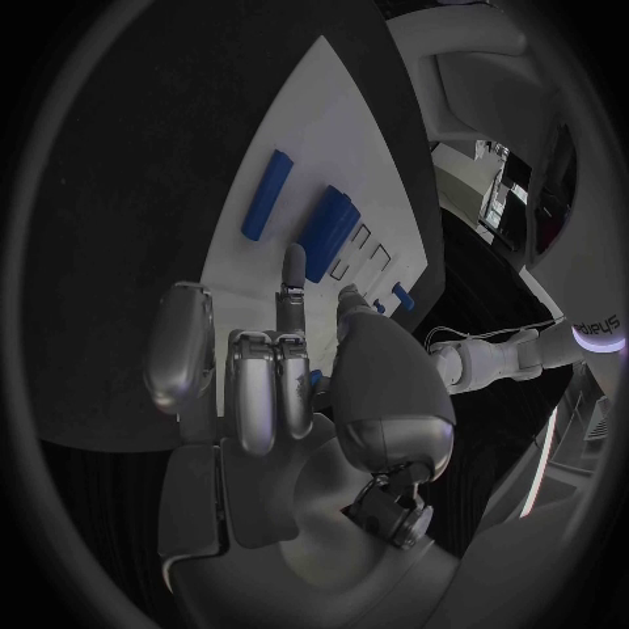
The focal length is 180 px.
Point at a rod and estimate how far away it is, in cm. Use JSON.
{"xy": [266, 195], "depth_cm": 10.2}
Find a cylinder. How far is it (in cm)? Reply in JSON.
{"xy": [332, 229], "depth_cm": 12.6}
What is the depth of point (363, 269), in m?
0.200
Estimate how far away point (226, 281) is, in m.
0.138
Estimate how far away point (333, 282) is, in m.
0.215
